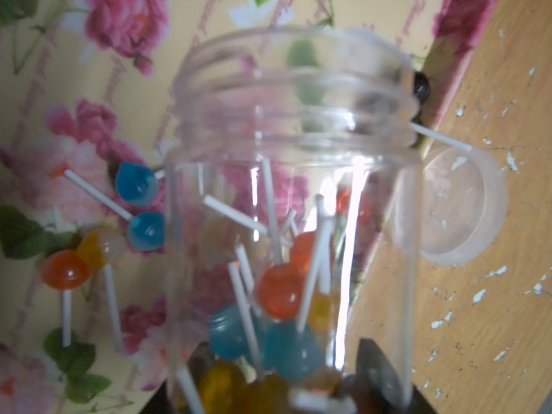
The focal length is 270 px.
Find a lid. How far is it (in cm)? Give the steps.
Location: (465, 191)
Edges: (461, 263), (467, 151)
Apparent size = √((467 - 461)² + (263 - 151)²) = 112 px
Actual size ≈ 5.7 cm
Depth = focal length · actual size / apparent size = 270 · 5.7 / 112 = 13.7 cm
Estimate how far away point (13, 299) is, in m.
0.103
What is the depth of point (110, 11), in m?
0.093
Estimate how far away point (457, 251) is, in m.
0.145
